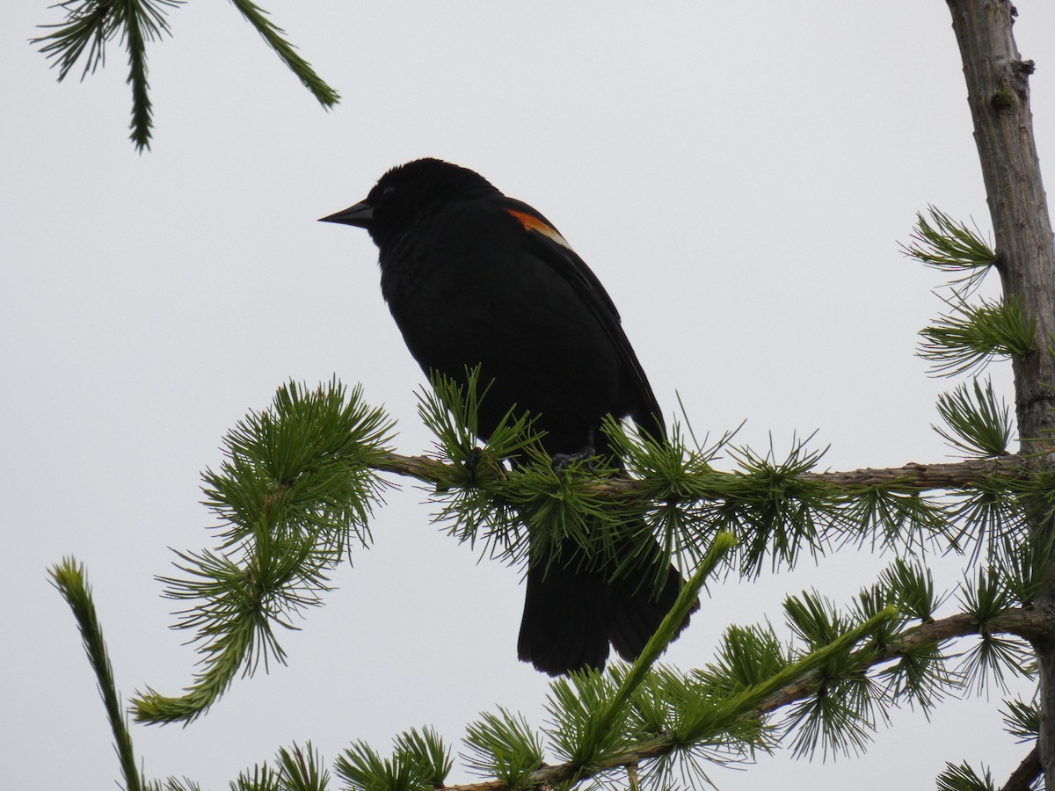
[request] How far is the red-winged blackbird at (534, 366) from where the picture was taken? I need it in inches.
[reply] 22.4 inches
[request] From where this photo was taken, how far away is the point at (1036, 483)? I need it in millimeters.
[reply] 408 millimeters
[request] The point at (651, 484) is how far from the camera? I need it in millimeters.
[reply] 417 millimeters
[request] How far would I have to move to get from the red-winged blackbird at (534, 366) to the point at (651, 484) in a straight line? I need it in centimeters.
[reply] 16.0 centimeters
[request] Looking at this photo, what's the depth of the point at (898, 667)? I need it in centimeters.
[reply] 42.1 centimeters
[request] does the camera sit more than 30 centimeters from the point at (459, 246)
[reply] yes
